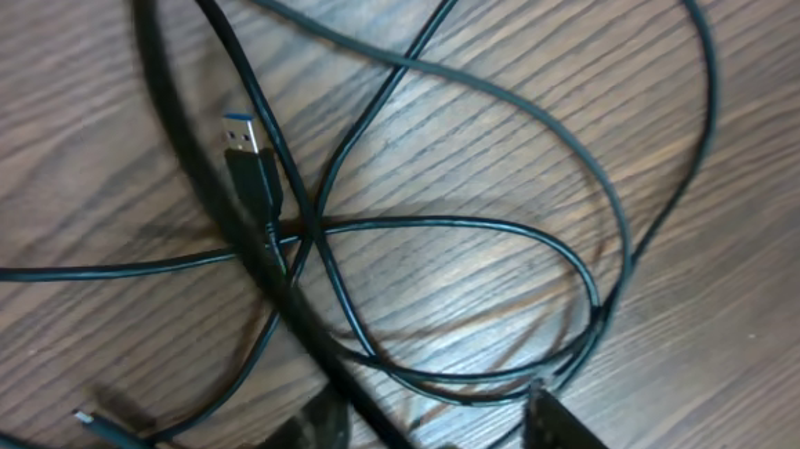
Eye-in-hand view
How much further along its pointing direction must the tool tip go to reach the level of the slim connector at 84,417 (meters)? Close to 0.073 meters.
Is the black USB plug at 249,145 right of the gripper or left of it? My answer: left.
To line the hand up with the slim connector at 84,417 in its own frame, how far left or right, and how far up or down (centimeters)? The alignment correction needed for the slim connector at 84,417 in the gripper's frame is 15.8 centimeters to the left and 8.1 centimeters down.
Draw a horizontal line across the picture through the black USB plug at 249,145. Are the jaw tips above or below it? The jaw tips appear below the black USB plug at 249,145 in the picture.
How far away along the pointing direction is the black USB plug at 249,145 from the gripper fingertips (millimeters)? Estimated 91 millimeters.
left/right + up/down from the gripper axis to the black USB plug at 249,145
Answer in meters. To center the black USB plug at 249,145 on the tool axis, the gripper moves 0.069 meters to the left and 0.035 meters up.
